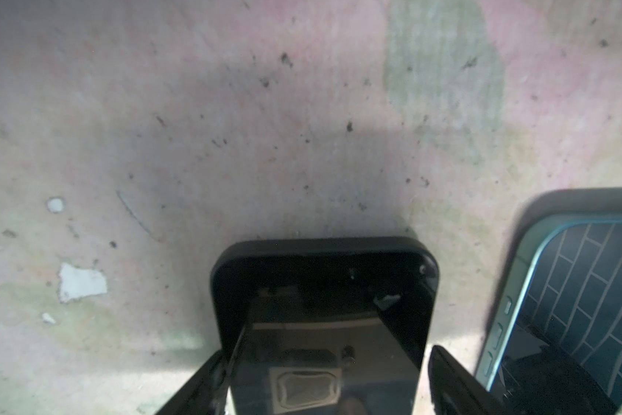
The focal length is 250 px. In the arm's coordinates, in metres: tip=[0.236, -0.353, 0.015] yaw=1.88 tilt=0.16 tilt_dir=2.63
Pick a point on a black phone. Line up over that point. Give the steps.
Black phone: pixel (324, 309)
Where the gripper would land: (329, 350)
Offset right in the image ≈ -0.003 m
Offset up in the image ≈ 0.024 m
Image right, in the arm's axes = (cos(yaw), sin(yaw)) = (cos(1.88), sin(1.88)) = (-0.304, 0.953)
Image up, in the arm's axes = (-sin(yaw), cos(yaw)) = (-0.953, -0.304)
Move = offset right * image right + offset up * image up = -0.003 * (-0.304, 0.953) + 0.024 * (-0.953, -0.304) = (-0.022, -0.010) m
Goal = tip + move = (0.236, -0.353) + (-0.022, -0.010) = (0.214, -0.363) m
Length of the move = sqrt((-0.022)^2 + (-0.010)^2) = 0.024 m
Lined up already (within 0.02 m)? 0.024 >= 0.02, so no
